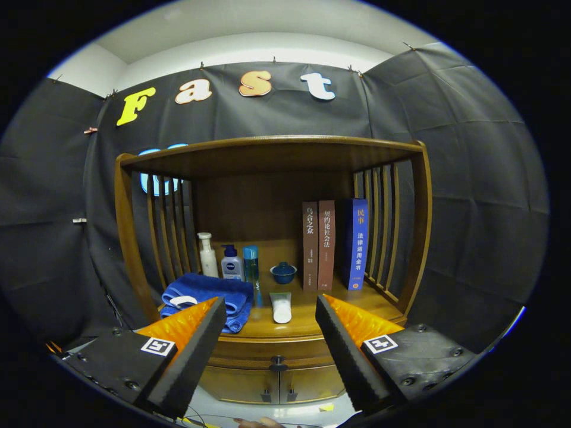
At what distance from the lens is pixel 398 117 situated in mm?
854

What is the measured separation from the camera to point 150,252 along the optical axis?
878 mm

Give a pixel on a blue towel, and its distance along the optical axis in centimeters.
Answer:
(207,293), 35.0 centimeters

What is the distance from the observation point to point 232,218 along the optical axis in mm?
606

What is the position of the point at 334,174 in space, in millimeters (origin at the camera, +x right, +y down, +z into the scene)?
(163, -150, 617)

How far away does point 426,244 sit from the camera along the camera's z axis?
27.6cm

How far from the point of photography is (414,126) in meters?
0.777

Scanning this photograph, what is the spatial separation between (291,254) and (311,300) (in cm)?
21.9

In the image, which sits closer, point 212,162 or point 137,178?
point 212,162

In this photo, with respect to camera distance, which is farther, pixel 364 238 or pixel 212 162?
pixel 364 238

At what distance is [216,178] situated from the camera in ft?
1.948

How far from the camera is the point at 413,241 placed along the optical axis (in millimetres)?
310

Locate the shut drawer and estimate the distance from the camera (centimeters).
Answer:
(272,350), 27.3 centimeters

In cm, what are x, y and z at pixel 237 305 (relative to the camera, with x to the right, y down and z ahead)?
(-8.8, 20.0, 32.2)

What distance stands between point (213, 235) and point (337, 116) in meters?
0.995

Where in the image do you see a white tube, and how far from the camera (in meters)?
[281, 308], 0.352 meters

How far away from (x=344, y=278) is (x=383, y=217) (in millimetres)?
218

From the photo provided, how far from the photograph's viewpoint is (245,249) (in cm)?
47.7

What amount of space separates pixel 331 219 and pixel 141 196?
0.976 m
